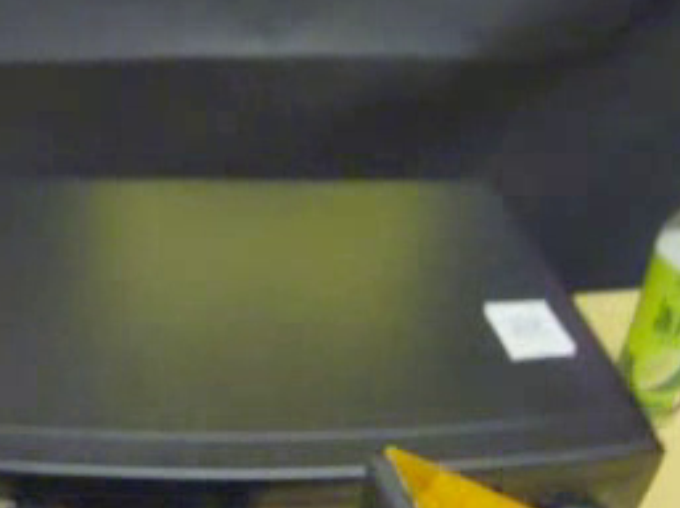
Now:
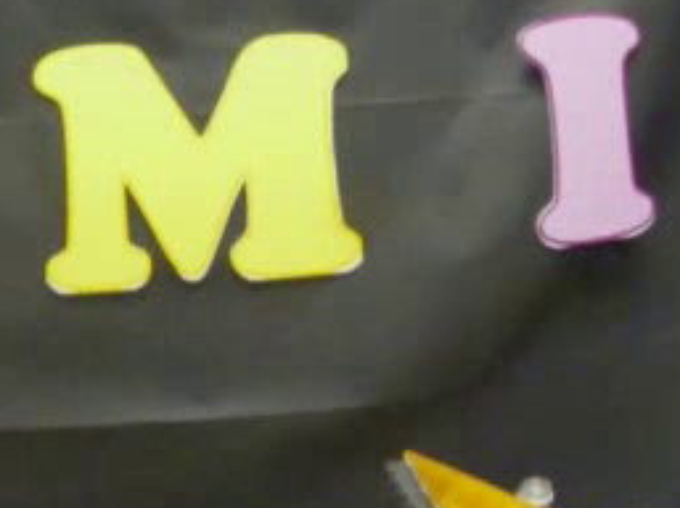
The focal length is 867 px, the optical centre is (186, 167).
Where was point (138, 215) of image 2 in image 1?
out of view
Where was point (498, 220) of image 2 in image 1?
out of view
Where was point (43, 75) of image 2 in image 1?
out of view
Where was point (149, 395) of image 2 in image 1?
[196, 19]
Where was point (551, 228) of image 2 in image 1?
out of view
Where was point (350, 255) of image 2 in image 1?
out of view
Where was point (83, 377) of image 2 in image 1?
out of view
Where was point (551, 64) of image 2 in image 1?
out of view
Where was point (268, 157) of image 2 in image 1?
out of view
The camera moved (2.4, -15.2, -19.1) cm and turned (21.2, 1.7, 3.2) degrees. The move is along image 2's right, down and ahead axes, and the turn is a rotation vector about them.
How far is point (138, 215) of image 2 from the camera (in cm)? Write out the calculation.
Match in image 1: out of view, so can't triangulate
Estimated depth: about 94.5 cm
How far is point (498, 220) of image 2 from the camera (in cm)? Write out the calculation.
Match in image 1: out of view, so can't triangulate
Estimated depth: about 93.9 cm
